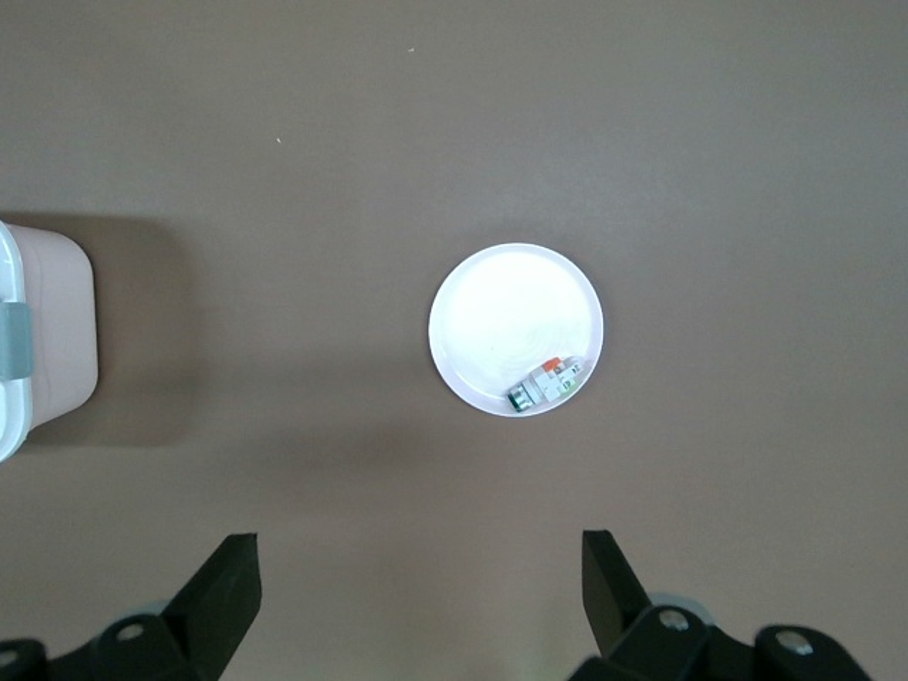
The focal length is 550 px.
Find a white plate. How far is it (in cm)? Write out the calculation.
Position in the image: (515, 308)
Opposite edges: (429, 330), (603, 330)
Span in the image = 603 - 429 = 174 px
Physical span ≈ 18.5 cm
Depth = focal length × physical span / span in the image = 550 × 18.5 / 174 = 58.5 cm
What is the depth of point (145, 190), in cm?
58.9
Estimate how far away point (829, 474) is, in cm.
60.8
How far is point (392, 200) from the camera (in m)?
0.583
